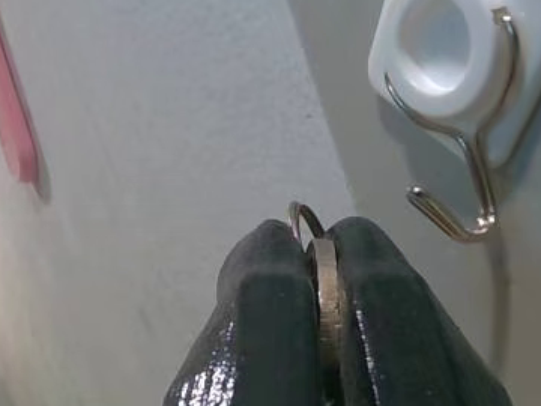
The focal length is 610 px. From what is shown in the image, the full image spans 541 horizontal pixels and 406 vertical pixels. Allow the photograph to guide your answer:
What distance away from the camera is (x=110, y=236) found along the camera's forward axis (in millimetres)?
403

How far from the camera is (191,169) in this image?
256 millimetres

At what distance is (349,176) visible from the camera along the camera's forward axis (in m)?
0.166

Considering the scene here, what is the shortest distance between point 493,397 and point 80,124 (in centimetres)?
35.9

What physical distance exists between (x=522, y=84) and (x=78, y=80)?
30.5 cm

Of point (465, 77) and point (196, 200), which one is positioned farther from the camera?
point (196, 200)

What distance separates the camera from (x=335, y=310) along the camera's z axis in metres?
0.078

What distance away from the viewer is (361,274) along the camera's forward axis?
0.076 meters

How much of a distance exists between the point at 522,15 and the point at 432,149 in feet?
0.118

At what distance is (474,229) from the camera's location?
0.126 m

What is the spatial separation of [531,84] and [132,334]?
1.199ft

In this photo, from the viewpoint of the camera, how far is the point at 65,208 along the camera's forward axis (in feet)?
1.599

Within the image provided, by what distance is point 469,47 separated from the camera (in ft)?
0.365

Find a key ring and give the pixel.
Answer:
(305,218)

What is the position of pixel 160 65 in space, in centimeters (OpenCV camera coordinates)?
(-4.6, -5.7, 25.7)

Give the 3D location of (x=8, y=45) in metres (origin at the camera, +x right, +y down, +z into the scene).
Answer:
(-0.214, -0.128, 0.498)

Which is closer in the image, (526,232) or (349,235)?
(349,235)

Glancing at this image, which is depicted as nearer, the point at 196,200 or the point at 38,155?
the point at 196,200
